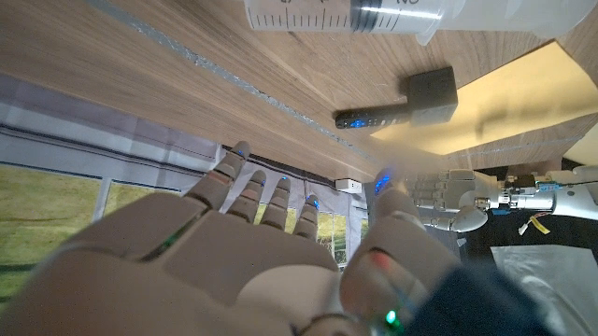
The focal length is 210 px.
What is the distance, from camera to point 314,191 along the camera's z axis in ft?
2.744

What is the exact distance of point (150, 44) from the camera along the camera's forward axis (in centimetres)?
25.4

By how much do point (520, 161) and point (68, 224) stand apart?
44.91 inches

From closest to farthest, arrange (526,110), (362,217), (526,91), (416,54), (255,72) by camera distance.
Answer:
1. (416,54)
2. (255,72)
3. (526,91)
4. (526,110)
5. (362,217)

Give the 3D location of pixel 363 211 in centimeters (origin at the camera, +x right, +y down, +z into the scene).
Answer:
(31.6, 17.2, 107.6)

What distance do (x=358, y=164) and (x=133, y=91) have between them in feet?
2.029

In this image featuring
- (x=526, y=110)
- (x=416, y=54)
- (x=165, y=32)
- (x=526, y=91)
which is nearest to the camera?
(x=165, y=32)

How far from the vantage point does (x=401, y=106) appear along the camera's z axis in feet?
1.227

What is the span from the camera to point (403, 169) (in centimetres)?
78.2

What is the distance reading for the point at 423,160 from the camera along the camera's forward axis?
2.228ft

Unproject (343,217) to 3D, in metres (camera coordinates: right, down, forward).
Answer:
(0.183, 0.173, 0.938)

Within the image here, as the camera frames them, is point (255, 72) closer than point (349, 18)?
No

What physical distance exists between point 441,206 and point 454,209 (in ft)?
0.078

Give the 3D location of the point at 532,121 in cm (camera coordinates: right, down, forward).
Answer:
(46.8, -10.1, 42.6)

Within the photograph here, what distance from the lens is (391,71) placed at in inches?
11.50

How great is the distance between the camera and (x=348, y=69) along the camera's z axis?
29.0 centimetres

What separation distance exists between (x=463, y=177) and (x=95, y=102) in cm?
73.8

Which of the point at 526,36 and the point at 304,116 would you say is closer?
the point at 526,36

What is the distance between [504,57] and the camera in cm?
26.7

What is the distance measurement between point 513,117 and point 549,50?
0.191 meters

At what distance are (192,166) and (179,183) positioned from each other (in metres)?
0.047

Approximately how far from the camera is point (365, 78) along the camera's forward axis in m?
0.308

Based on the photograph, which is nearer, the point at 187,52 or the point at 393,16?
the point at 393,16
